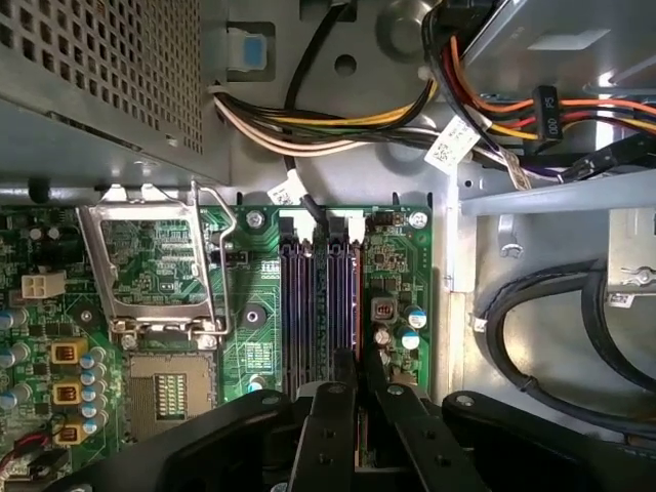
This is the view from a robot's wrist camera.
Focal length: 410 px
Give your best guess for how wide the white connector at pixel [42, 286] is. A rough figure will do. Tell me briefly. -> Around 1 cm, I'd say.
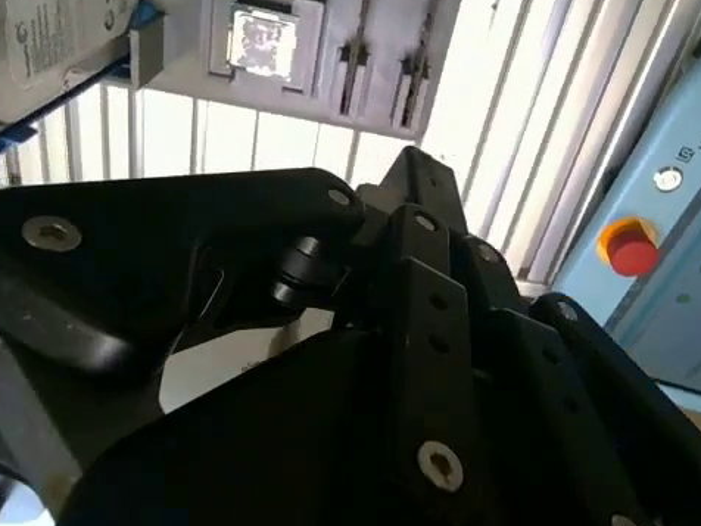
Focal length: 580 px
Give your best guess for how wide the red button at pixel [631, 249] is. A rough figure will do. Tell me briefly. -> Around 3 cm, I'd say.
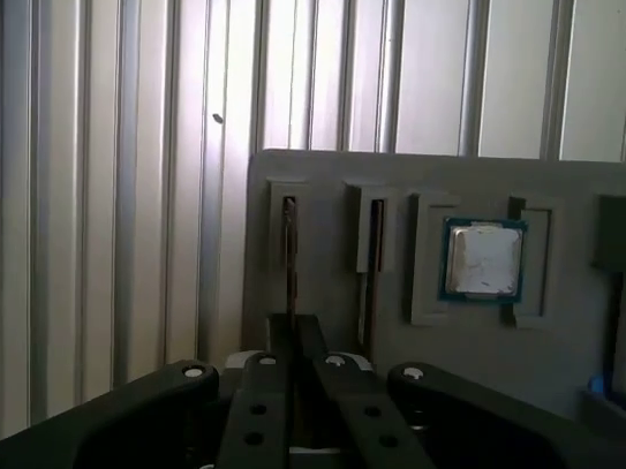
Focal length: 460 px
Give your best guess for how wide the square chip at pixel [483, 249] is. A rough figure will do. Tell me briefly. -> Around 4 cm, I'd say.
